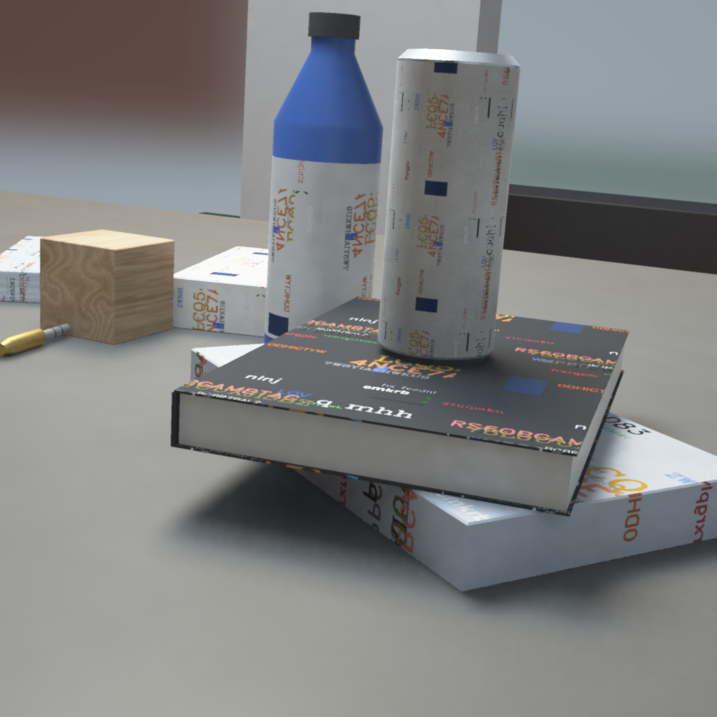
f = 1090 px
How far off is the block at (107,285) from whoever took this picture, in centimetres?
67.2
What's the distance to the can at (447,205) from the camera position, in centimetres?
45.9
What's the range from the camera to the plug at (30,340), in centimetres?
64.6
Report the point-to-point distance between the can at (447,205) and the book at (415,410). I need it in centimetres.
9.8
Not the pixel distance, the real one: how far is the plug at (30,340) from the block at (107,285), in centimetres?
5.8
What's the range from the camera to the book at (415,410), in centimetres?
41.1
